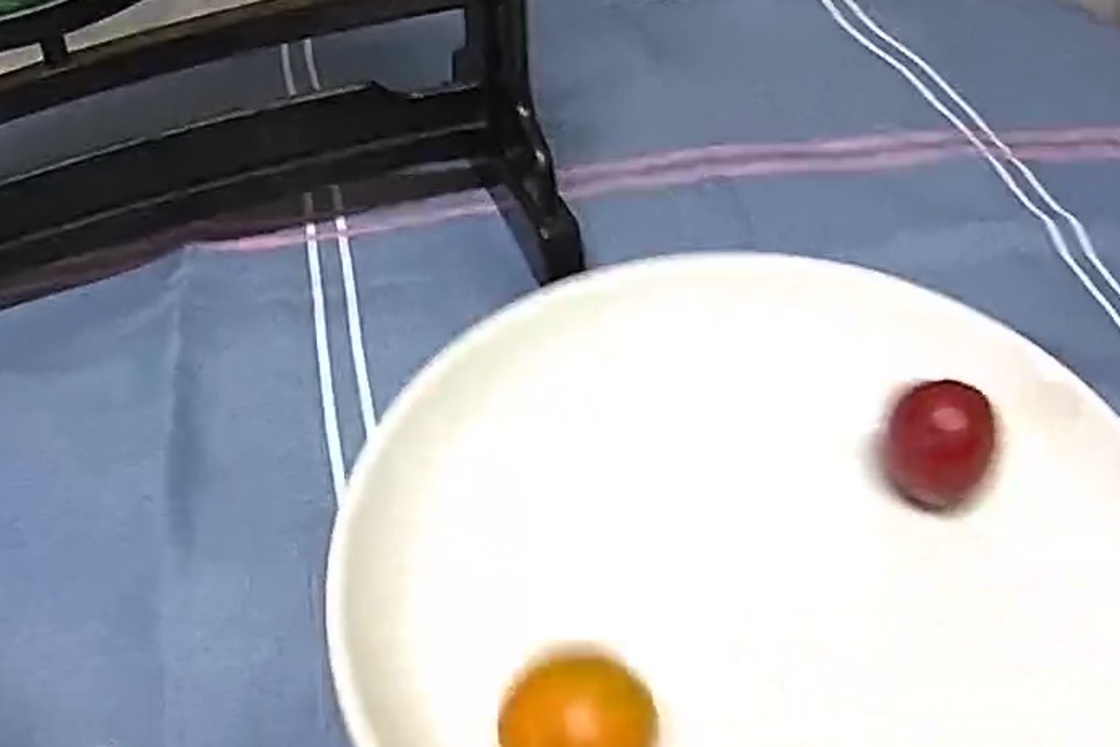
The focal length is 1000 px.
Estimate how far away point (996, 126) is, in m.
0.402
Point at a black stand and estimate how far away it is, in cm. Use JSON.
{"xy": [125, 189], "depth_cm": 37.7}
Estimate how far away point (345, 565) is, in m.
0.256
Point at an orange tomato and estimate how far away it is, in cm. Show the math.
Pixel: (577, 726)
Edge pixels: (498, 730), (656, 730)
Size in the image = 656 − 498 = 158 px
Actual size ≈ 3.6 cm
Distance from the camera = focal length × actual size / size in the image = 1000 × 3.6 / 158 = 22.8 cm
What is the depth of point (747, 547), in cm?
28.4
